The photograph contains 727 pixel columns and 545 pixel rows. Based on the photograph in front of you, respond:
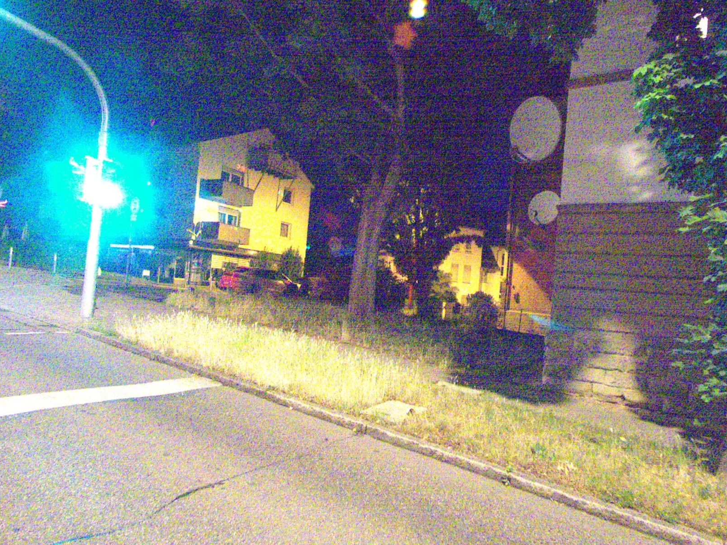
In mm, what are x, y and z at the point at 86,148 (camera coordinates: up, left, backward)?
(10854, 25274, -43200)

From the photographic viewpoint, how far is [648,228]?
6.39 metres

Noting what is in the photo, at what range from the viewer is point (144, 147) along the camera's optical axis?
35.7 m

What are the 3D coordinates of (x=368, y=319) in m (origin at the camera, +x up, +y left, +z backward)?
(-1.20, -0.15, -11.81)

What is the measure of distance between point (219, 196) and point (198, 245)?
21.0 ft

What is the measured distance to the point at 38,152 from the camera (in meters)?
26.1

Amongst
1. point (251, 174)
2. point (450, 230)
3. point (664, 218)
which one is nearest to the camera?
point (664, 218)

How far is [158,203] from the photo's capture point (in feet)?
107

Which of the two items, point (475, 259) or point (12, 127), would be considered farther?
point (475, 259)

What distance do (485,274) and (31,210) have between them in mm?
48867

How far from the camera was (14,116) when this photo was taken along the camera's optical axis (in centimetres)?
2509

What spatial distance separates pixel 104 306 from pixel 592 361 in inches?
439

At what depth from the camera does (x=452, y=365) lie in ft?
27.4

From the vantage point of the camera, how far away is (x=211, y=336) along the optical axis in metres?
7.50

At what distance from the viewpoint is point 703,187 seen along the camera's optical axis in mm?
4066

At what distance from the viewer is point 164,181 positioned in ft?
106

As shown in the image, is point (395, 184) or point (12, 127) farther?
point (12, 127)

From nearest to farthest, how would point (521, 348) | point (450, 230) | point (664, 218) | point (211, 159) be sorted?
point (664, 218) → point (521, 348) → point (450, 230) → point (211, 159)

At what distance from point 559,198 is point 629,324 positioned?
2.47 metres

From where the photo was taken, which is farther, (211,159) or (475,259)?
(475,259)

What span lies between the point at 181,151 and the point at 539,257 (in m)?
24.3

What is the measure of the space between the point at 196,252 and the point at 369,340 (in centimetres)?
2495

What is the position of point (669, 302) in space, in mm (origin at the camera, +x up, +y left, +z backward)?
(-412, -4439, -6204)
